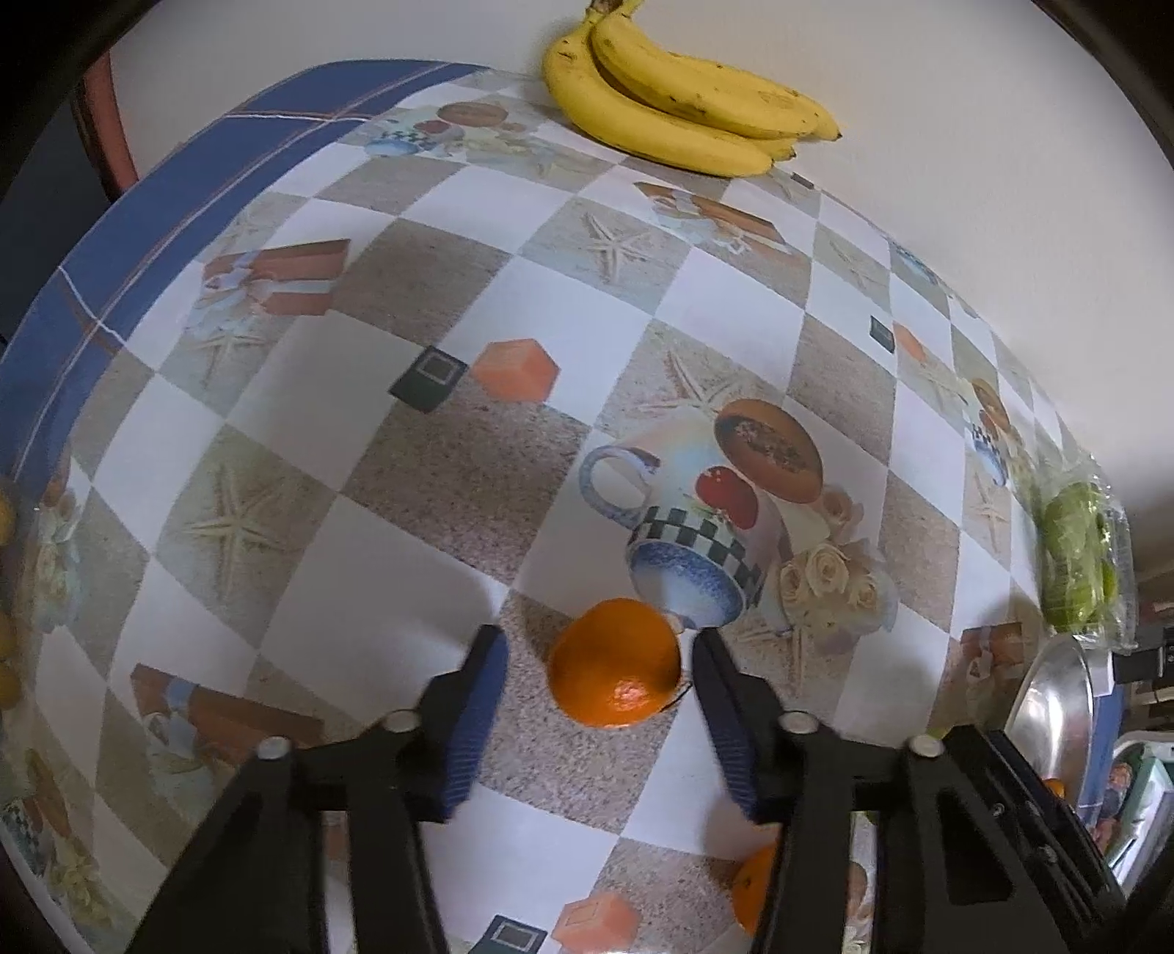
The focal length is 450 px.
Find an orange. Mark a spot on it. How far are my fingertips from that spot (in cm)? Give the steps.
Where the fingertips would meet: pixel (594, 633), depth: about 13.1 cm
Orange: pixel (614, 674), depth: about 10.5 cm
Ahead = object depth - fingertip depth = 10.5 - 13.1 = -2.6 cm
Right of the fingertips: about 0.5 cm
Down from the fingertips: about 0.4 cm
Distance = sqrt(ahead^2 + right^2 + down^2) = sqrt((-2.6)^2 + 0.5^2 + 0.4^2) = 2.7 cm
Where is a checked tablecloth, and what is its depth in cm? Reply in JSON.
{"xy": [412, 470], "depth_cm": 14.1}
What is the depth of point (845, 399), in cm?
19.1
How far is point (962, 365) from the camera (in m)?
0.236
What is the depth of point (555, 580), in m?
0.142
